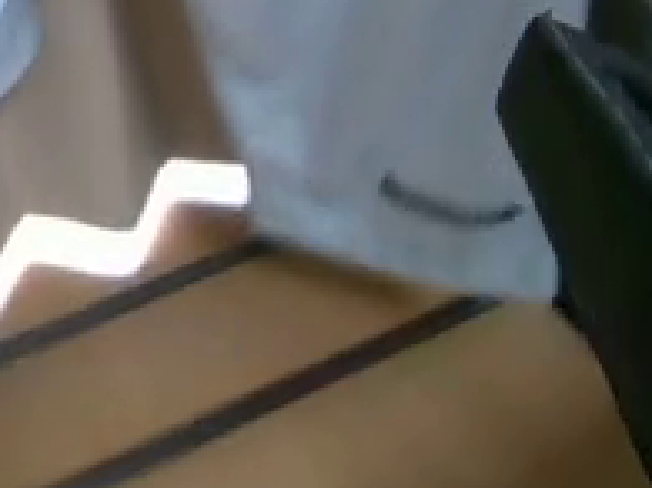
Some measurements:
From the camera, how far is the spot at pixel (178,78)?
Seen from the camera, the spot at pixel (178,78) lies at a depth of 104.3 cm.
By how much does the camera's distance to the spot at pixel (285,342) exceed its distance to the spot at pixel (476,185)?
Relative to the spot at pixel (476,185), the spot at pixel (285,342) is further back by 28.5 cm.
Compare the spot at pixel (409,386) with the spot at pixel (289,228): which one is closer to the camera?
Of the spot at pixel (409,386) and the spot at pixel (289,228), the one in front from the camera's view is the spot at pixel (289,228).
Give the 3D distance separating the spot at pixel (289,228) and the spot at pixel (463,355).
The distance separating the spot at pixel (289,228) and the spot at pixel (463,355) is roughly 25.3 cm.
